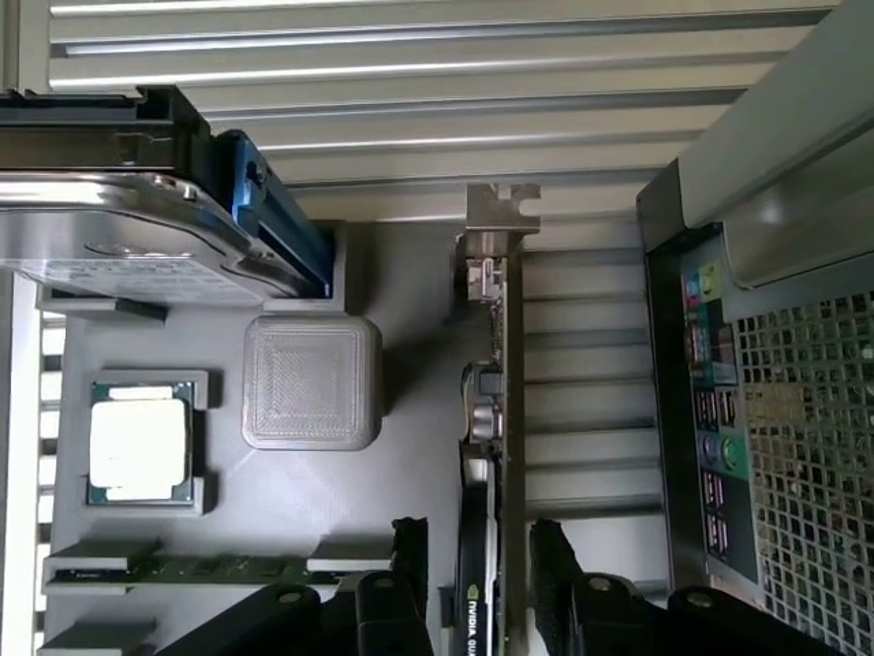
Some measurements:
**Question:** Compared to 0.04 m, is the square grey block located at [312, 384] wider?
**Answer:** nope

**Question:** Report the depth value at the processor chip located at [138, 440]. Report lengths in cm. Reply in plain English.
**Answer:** The estimated depth of the processor chip located at [138, 440] from the camera is 24 cm.

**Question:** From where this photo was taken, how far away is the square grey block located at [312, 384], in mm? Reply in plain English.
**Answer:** Relative to the camera, the square grey block located at [312, 384] sits at a depth of 112 mm.

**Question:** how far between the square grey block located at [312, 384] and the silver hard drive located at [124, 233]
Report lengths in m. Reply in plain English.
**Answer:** The estimated distance from the silver hard drive located at [124, 233] to the square grey block located at [312, 384] is 0.07 m.

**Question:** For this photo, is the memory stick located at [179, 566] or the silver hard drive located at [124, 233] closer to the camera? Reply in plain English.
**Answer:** In this photo, of the memory stick located at [179, 566] and the silver hard drive located at [124, 233], the one closer to the camera is the silver hard drive.

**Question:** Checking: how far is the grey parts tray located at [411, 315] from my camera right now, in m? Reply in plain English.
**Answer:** In this image, the depth of the grey parts tray located at [411, 315] is roughly 0.26 m.

